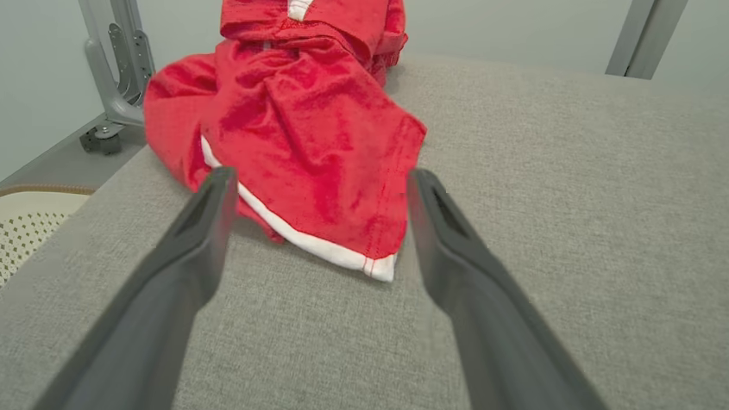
Measured from the camera, pixel (394,372) is 21 cm away.
Of the pair pixel (510,148) and pixel (32,140), the one farther out is pixel (32,140).
Between pixel (107,268) and pixel (555,194), the more distant from the lens is pixel (555,194).
The 3D distance between pixel (510,148) and pixel (32,140) comes to 86 cm.
From the lens, pixel (602,212) is about 29 cm away.
A string stretched from pixel (555,194) to pixel (693,294) would measure 9 cm.
